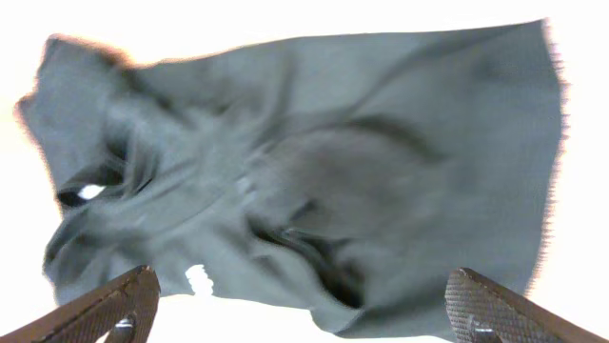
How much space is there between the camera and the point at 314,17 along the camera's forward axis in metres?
0.205

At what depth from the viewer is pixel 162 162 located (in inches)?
9.35

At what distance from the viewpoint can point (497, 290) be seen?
0.243 feet

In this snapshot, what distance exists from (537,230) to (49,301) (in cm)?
51.2

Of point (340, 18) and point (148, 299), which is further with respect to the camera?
point (340, 18)

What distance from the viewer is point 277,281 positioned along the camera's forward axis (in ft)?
0.805

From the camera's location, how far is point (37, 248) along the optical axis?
35.8 cm

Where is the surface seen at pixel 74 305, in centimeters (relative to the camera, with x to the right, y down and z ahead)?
(-4.9, 2.9, 6.6)

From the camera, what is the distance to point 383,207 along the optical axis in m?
0.197

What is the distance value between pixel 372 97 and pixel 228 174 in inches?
4.62

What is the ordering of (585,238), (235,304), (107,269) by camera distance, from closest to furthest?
1. (585,238)
2. (107,269)
3. (235,304)

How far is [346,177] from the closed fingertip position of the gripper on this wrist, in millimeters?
116

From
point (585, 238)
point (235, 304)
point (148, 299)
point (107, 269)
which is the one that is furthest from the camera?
point (235, 304)

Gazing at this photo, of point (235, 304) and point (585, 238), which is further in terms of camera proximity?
point (235, 304)

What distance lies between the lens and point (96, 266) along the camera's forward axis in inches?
10.23

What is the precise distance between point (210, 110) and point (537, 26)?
21.1 cm

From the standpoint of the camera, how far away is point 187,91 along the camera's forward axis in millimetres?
247

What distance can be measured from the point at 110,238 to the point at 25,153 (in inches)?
5.95

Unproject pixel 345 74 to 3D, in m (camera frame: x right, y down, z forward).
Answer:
(0.030, -0.064, 0.208)

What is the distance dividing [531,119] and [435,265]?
0.350 feet

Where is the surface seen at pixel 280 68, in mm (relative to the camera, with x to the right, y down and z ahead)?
(-15, -73, 220)

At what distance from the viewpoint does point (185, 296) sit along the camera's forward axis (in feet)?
1.003

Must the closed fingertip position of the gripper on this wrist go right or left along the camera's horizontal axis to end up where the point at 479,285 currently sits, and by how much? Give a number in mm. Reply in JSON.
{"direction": "right", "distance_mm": 46}

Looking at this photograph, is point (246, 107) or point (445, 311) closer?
point (445, 311)

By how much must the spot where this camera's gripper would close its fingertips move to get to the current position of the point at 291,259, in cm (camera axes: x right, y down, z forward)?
(-0.7, 2.9, 12.5)

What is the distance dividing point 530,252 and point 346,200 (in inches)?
4.93

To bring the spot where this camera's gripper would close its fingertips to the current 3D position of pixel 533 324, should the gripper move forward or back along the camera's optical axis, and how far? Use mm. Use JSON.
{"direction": "back", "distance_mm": 33}
